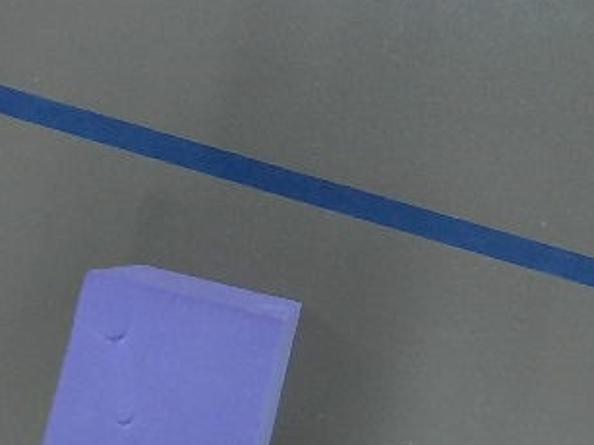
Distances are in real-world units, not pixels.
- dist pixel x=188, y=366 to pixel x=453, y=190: 4.6 inches
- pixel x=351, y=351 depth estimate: 12.6 inches
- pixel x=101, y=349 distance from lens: 10.4 inches
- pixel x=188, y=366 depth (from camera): 10.3 inches
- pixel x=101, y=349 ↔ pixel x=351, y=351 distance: 3.7 inches
